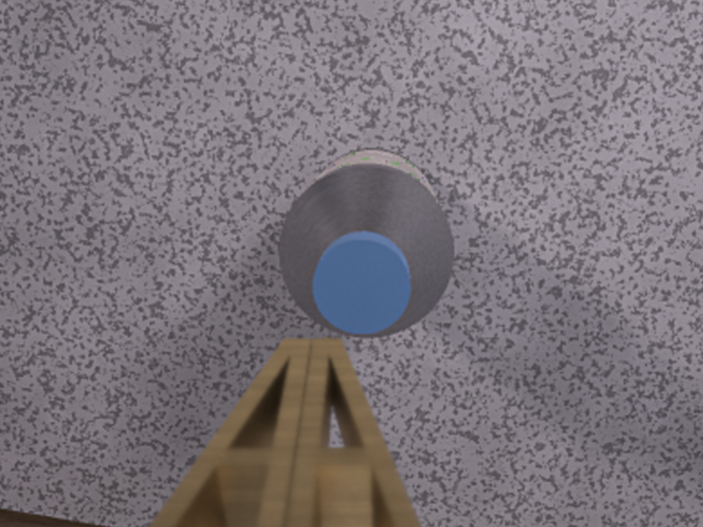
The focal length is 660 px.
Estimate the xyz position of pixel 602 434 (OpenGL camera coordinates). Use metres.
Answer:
(0.141, -0.095, -0.366)

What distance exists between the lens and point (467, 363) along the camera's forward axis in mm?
360

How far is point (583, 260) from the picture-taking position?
0.343 metres

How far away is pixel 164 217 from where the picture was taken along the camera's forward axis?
0.350 meters

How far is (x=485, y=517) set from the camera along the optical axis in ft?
1.253

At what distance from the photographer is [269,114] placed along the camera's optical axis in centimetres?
33.5

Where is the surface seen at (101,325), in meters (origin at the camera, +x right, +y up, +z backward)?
(-0.136, -0.034, -0.366)

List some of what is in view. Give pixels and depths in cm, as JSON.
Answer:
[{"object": "bottle", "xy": [365, 260], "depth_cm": 20.0}]

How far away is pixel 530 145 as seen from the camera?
33.1cm

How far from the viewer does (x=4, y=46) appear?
0.334 m

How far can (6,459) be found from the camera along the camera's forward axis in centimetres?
38.9
